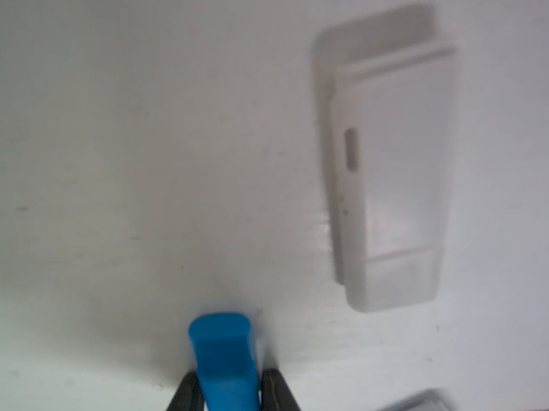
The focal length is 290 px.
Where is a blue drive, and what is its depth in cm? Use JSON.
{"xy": [220, 333], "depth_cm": 7.9}
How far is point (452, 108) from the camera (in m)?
0.050
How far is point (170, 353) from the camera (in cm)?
8.8
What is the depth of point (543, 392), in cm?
9.6
